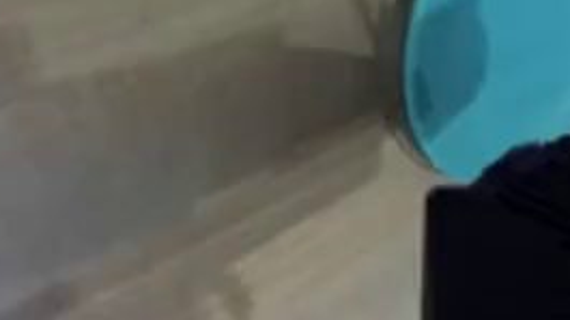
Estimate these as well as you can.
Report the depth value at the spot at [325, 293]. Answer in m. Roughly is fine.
~0.24 metres.
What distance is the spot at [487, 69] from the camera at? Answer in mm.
~234 millimetres.
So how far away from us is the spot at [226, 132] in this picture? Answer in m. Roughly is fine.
~0.19 metres.
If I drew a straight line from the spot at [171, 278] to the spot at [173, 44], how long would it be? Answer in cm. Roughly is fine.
~6 centimetres.
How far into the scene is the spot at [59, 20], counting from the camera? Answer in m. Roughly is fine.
~0.16 metres.
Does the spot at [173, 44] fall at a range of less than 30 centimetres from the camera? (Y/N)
Y.
